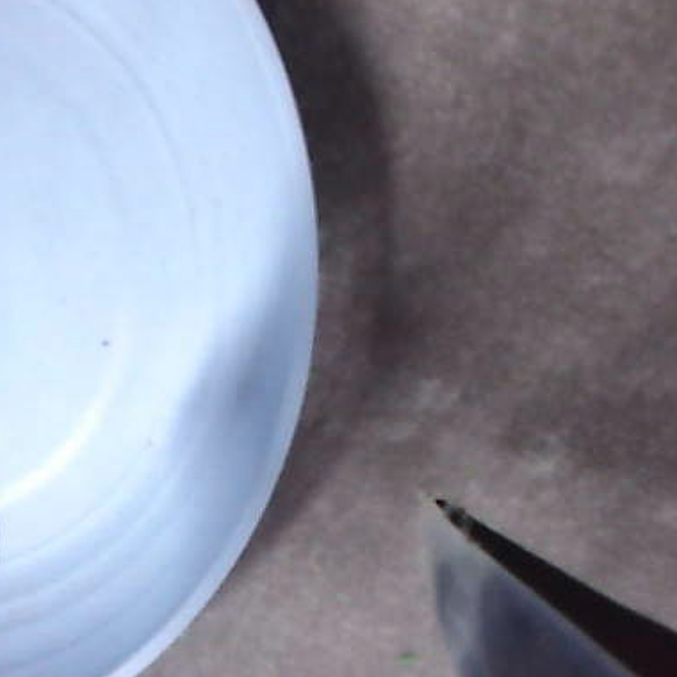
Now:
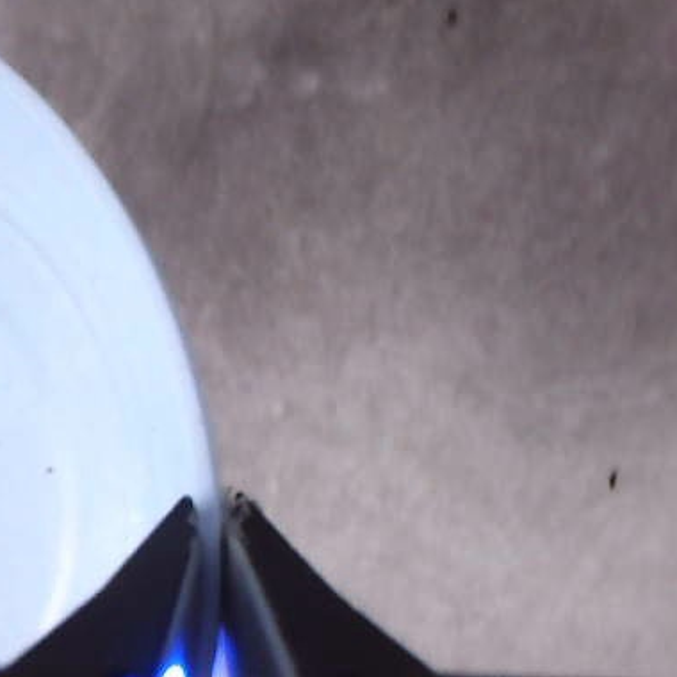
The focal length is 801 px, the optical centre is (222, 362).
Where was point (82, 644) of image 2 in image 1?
on the gripper
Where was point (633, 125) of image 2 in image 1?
out of view
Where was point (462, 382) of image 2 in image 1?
out of view
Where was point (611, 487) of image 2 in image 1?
out of view
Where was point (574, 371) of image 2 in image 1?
out of view
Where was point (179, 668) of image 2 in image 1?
moved
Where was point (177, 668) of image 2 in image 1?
moved
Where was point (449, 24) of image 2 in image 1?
out of view
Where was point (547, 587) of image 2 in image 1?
out of view
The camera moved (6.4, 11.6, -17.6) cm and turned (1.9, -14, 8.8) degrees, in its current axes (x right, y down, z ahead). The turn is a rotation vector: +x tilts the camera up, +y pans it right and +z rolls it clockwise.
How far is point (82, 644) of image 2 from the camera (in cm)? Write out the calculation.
In image 1: it moves with the camera, so can't triangulate
Depth ≈ 8.4 cm
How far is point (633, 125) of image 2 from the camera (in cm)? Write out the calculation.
In image 1: out of view, so can't triangulate
Depth ≈ 25.7 cm
